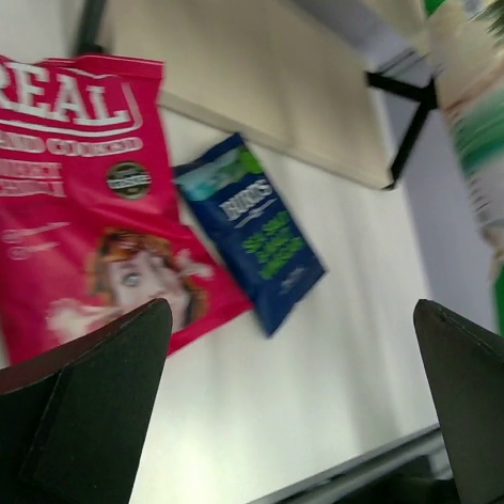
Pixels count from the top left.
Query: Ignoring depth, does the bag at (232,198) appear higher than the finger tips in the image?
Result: yes
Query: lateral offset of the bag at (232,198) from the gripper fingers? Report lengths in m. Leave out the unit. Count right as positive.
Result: -0.069
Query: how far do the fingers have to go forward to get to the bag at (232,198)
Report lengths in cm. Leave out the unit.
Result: 23.5
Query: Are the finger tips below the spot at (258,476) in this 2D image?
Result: no
